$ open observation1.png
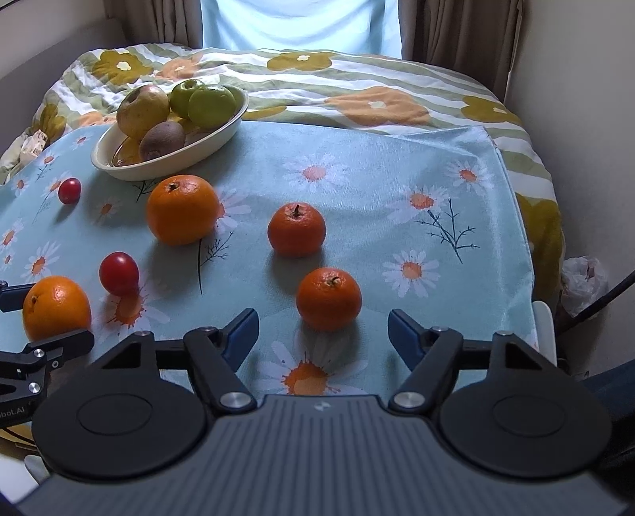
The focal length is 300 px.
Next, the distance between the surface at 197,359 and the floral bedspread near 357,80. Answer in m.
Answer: 0.981
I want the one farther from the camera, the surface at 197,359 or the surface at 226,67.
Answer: surface at 226,67
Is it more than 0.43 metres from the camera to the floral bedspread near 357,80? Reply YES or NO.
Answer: YES
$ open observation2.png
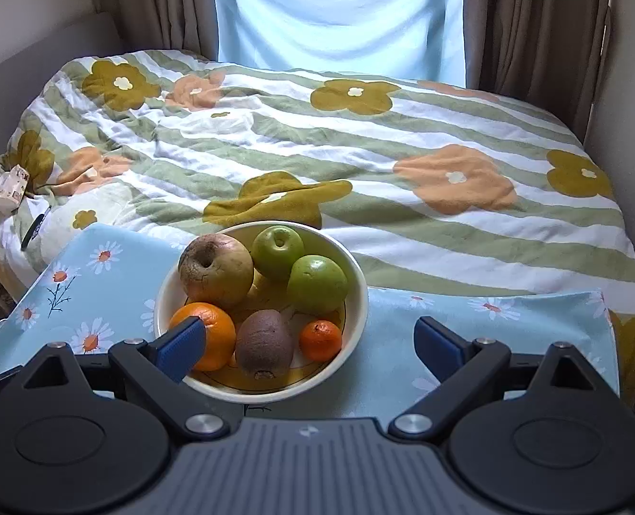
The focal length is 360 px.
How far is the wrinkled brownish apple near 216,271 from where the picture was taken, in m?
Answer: 0.300
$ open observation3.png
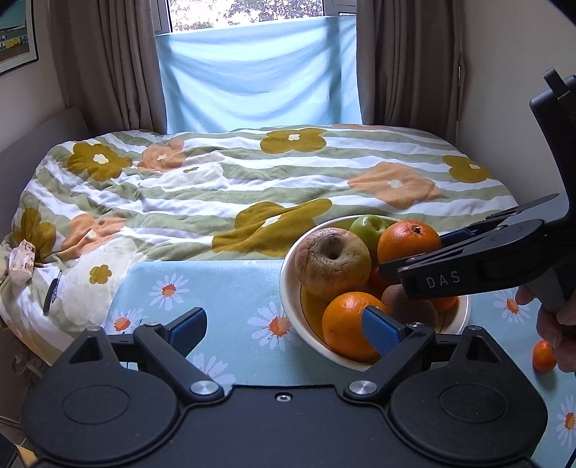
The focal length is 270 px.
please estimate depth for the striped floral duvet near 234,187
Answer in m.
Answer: 0.826
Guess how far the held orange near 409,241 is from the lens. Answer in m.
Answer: 0.193
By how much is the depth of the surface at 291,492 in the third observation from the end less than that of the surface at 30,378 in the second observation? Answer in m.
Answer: 0.028
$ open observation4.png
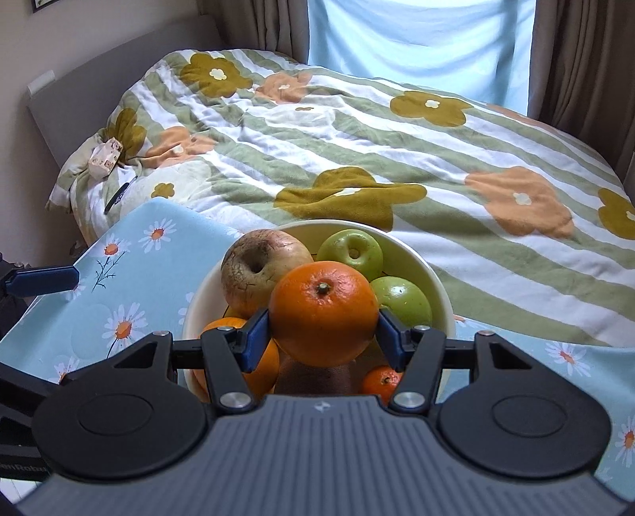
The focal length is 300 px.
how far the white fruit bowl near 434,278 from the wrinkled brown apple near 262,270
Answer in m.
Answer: 0.127
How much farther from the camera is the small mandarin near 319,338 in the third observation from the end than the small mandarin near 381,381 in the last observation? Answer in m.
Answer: 0.119
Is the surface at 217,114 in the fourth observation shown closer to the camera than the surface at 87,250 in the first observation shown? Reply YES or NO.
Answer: NO
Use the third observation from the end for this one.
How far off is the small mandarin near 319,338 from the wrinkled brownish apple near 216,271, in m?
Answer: 0.106
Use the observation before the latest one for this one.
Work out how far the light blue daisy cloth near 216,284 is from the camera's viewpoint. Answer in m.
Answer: 0.306
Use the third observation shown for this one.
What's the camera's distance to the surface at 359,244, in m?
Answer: 0.241
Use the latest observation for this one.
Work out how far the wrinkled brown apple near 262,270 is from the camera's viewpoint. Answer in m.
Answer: 0.197
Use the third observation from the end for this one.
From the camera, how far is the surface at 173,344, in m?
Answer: 0.102
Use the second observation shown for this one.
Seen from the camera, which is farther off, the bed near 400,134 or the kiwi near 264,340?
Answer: bed
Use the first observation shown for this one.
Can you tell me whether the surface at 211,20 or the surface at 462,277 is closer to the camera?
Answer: surface at 462,277
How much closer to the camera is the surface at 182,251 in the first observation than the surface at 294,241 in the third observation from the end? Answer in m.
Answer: 0.131
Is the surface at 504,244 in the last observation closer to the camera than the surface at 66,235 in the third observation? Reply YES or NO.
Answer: YES
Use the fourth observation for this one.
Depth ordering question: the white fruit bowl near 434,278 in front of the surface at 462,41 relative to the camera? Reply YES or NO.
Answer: YES
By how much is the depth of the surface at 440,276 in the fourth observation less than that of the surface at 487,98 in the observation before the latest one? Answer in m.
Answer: 0.334
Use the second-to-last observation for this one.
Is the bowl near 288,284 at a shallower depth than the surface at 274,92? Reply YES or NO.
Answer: YES
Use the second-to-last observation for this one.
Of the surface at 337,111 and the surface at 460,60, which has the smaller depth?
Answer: surface at 460,60
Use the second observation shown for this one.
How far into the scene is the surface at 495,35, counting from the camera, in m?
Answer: 1.007
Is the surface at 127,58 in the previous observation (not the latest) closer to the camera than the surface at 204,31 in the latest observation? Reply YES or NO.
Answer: YES
